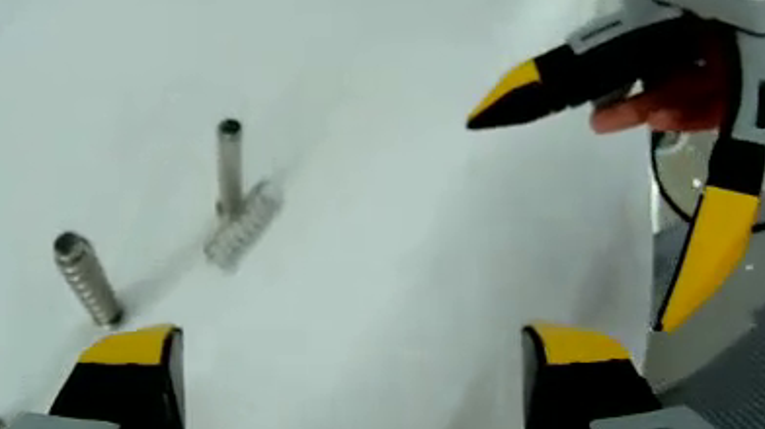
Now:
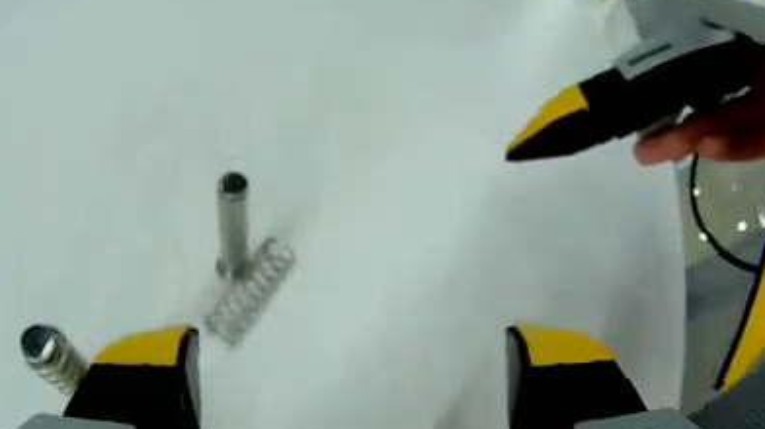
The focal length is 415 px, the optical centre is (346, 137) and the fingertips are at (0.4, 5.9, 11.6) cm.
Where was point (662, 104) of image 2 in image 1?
[613, 76]
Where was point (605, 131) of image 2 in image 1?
[559, 101]
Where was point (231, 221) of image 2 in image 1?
[227, 164]
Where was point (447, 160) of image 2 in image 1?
[431, 133]
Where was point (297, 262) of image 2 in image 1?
[288, 203]
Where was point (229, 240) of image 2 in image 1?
[226, 182]
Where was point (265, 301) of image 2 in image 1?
[258, 234]
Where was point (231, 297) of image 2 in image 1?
[228, 231]
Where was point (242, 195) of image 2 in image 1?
[237, 138]
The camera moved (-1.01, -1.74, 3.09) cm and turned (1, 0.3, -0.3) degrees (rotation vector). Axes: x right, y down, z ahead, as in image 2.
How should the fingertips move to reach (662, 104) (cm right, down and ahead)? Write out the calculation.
Same point in image 1: (613, 76)
Lens distortion: too large to triangulate
Depth by eye ≈ 15.0 cm
Right of the camera ≈ 14.6 cm
Down from the camera ≈ -1.5 cm
Offset = (right, down, depth) − fingertips = (14.6, -1.5, 15.0) − (0.4, 5.9, 11.6) = (14.2, -7.4, 3.4) cm
Is that point where the fingertips would close? no
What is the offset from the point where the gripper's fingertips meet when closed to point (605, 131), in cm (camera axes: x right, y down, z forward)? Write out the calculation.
Same point in image 1: (559, 101)
Lens distortion: too large to triangulate
Depth by eye ≈ 16.5 cm
Right of the camera ≈ 12.0 cm
Down from the camera ≈ -0.3 cm
Offset = (right, down, depth) − fingertips = (12.0, -0.3, 16.5) − (0.4, 5.9, 11.6) = (11.6, -6.2, 4.9) cm
Is that point where the fingertips would close? no
